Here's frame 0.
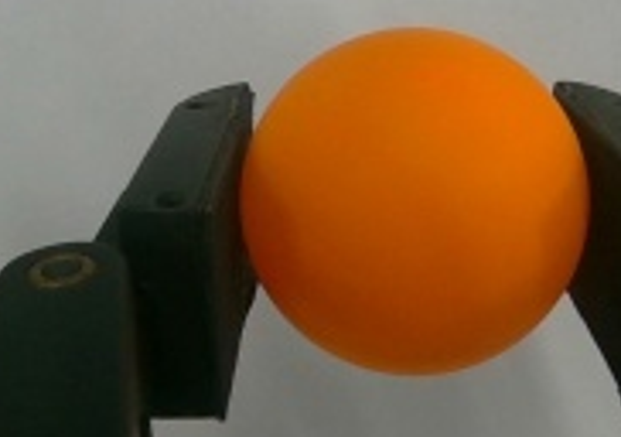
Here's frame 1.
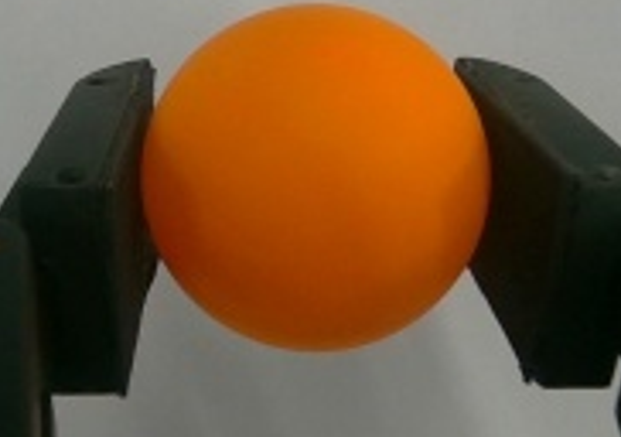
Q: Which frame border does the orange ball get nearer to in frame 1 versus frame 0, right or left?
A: left
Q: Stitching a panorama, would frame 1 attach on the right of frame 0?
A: yes
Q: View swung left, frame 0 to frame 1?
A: no
